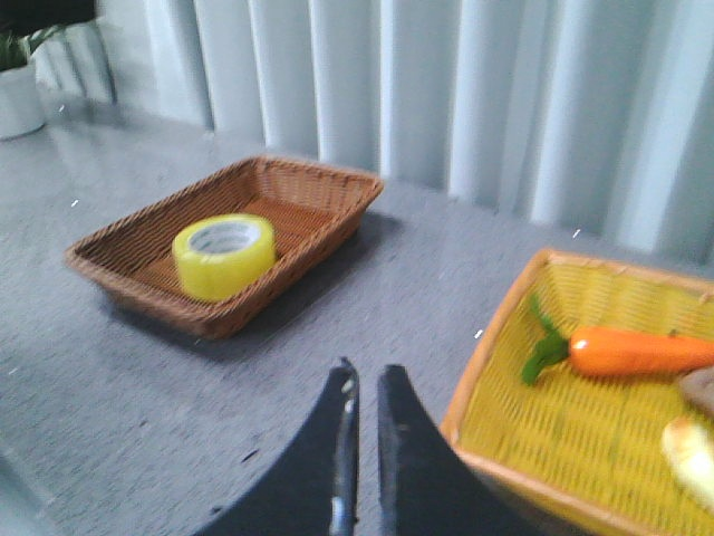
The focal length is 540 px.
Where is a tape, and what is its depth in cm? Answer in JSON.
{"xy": [239, 254], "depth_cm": 58.6}
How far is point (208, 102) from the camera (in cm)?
116.5
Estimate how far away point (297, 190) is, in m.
0.794
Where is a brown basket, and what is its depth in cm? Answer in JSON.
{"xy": [314, 203], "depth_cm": 78.4}
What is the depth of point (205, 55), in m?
1.058
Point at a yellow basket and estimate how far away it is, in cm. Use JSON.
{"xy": [571, 441], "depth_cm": 43.1}
